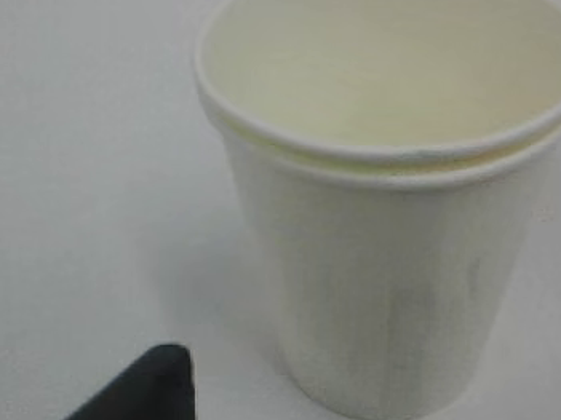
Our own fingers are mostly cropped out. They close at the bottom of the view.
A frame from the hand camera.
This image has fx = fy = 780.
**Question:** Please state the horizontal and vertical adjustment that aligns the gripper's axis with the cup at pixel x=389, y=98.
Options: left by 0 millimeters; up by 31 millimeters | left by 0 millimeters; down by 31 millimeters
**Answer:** left by 0 millimeters; up by 31 millimeters

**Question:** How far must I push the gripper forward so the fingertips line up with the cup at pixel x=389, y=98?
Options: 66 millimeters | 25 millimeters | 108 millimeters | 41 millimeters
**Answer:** 66 millimeters

